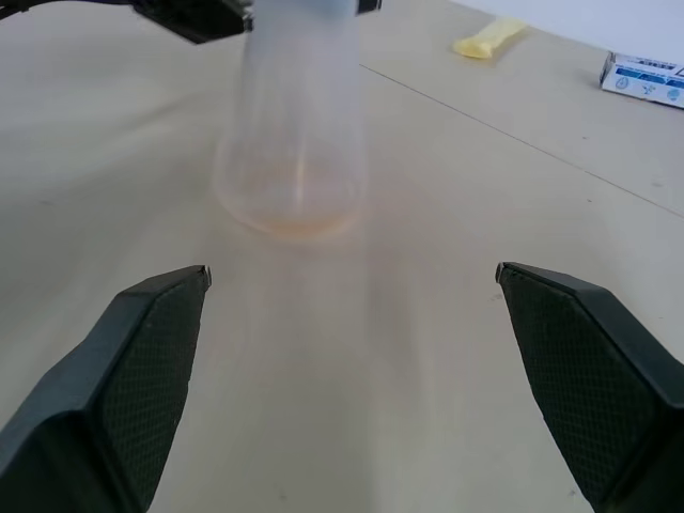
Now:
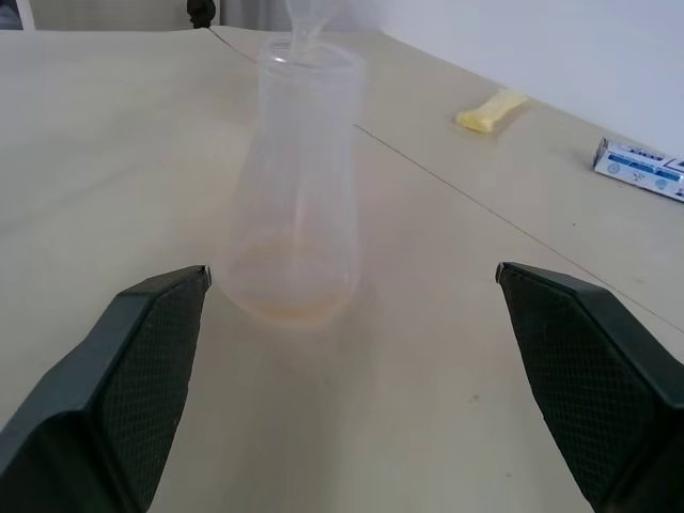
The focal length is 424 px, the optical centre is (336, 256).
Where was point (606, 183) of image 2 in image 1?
[614, 99]
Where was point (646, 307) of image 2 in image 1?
[665, 208]
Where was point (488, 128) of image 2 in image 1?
[488, 54]
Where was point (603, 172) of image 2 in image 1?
[611, 89]
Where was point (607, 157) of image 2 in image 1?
[615, 71]
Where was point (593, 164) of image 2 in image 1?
[600, 80]
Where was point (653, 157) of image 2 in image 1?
[664, 66]
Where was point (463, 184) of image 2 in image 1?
[466, 106]
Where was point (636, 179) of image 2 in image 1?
[646, 92]
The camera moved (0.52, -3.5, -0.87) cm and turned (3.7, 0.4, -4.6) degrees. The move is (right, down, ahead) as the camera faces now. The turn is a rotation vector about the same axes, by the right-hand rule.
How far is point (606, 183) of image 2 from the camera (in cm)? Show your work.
Match in image 1: (614, 99)
Lens distortion: small
Without the rotation = (614, 99) rotated by (-3.7, -0.4, 4.6) degrees = (615, 152)
Disparity in y = 152 - 183 = -31 px
Pixels from centre = 152 - 256 = -104 px
Depth = (focal length * move down - pixels from centre * move ahead) / disparity = (424 * (-3.5) - (-104) * (-0.87)) / (-31) = (-1484 - 90.48) / (-31) = -1574.48 / (-31) = 50.8 cm
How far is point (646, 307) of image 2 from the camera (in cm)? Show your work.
Match in image 1: (665, 208)
Lens distortion: small
Without the rotation = (665, 208) rotated by (-3.7, -0.4, 4.6) degrees = (661, 262)
Disparity in y = 262 - 307 = -45 px
Pixels from centre = 262 - 256 = 6 px
Depth = (focal length * move down - pixels from centre * move ahead) / disparity = (424 * (-3.5) - 6 * (-0.87)) / (-45) = (-1484 - (-5.22)) / (-45) = -1478.78 / (-45) = 32.9 cm
